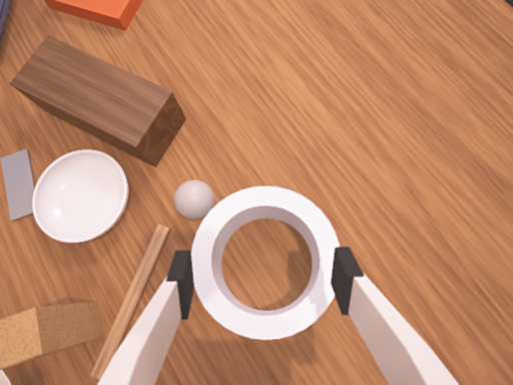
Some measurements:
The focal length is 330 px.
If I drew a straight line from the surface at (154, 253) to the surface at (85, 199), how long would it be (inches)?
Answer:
3
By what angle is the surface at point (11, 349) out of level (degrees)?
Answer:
0
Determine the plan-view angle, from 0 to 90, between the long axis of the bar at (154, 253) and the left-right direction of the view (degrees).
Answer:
70
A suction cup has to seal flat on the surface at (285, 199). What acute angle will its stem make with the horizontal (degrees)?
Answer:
90
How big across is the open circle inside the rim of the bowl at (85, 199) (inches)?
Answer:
3
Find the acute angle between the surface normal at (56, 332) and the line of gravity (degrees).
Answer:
90
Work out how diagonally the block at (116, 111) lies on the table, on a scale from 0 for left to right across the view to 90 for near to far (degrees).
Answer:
28
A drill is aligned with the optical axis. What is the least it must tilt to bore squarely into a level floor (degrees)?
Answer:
16
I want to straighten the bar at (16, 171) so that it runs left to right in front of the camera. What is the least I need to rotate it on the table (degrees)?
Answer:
69
